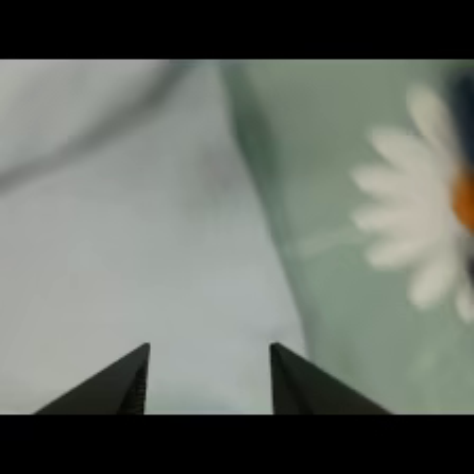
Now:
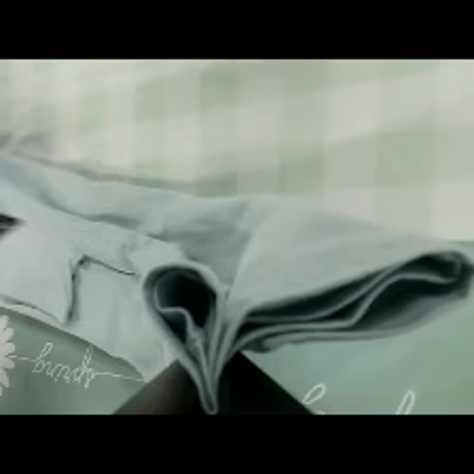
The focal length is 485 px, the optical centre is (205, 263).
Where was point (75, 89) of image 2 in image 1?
out of view
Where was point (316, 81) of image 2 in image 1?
out of view
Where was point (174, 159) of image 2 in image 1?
out of view
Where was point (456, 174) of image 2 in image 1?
out of view
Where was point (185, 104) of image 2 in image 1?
out of view
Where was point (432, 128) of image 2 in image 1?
out of view
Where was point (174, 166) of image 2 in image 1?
out of view
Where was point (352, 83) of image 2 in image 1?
out of view
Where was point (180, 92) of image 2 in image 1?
out of view
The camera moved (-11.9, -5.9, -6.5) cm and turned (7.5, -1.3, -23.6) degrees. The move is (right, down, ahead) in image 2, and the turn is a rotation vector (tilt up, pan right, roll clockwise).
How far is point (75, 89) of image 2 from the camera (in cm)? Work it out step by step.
Same point in image 1: out of view, so can't triangulate
Depth: about 54.2 cm
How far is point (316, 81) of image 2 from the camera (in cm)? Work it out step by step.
Same point in image 1: out of view, so can't triangulate
Depth: about 39.6 cm
